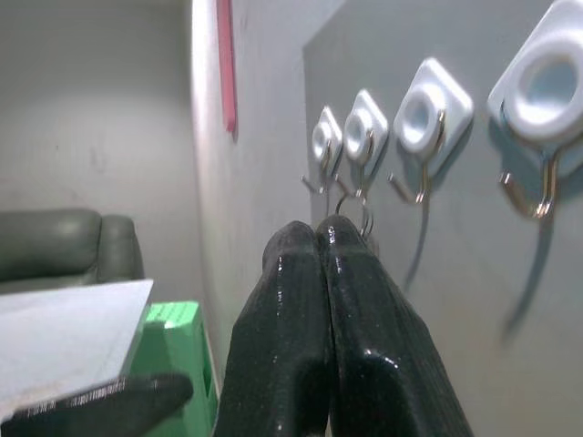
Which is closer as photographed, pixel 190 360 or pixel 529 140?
pixel 529 140

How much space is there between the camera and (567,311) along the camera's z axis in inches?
4.82

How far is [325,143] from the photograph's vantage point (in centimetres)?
28.2

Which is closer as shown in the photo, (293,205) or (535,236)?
(535,236)

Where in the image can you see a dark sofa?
(64, 245)

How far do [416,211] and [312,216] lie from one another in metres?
0.141

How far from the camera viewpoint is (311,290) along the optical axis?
0.221 feet

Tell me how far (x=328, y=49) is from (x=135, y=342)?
2.173 ft

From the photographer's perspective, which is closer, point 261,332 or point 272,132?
point 261,332

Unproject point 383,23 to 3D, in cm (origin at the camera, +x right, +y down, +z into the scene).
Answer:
(5.3, -11.4, 21.4)

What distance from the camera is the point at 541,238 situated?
0.128 m

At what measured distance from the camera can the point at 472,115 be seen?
0.506 ft

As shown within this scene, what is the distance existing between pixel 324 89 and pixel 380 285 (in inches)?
10.49

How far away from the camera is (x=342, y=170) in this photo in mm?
261

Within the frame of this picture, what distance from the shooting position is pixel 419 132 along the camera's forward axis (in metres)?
0.179

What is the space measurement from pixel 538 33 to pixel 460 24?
0.044 meters

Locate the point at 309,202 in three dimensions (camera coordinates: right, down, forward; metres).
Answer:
(0.015, -0.015, 0.345)

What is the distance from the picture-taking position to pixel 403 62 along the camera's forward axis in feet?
0.647
